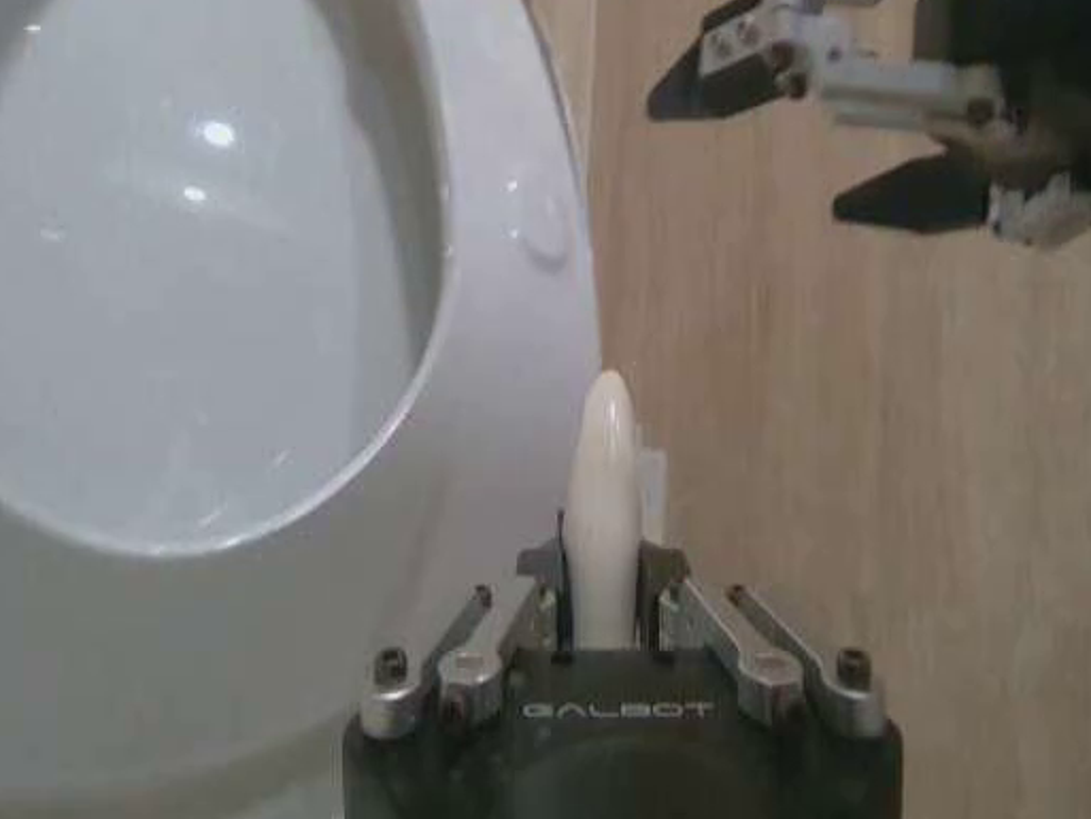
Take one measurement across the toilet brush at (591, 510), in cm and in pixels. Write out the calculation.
Physical size ≈ 2.1 cm
Opposite edges: (564, 510), (641, 510)
Size in the image = 641 - 564 = 77 px
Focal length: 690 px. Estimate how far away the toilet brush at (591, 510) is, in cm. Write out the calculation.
Depth = focal length × physical size / size in the image = 690 × 2.1 / 77 = 18.8 cm
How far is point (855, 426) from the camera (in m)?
0.55
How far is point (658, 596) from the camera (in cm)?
17.7
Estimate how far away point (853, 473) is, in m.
0.55
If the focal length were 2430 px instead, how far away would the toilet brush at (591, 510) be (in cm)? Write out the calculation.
Depth = focal length × physical size / size in the image = 2430 × 2.1 / 77 = 66.3 cm
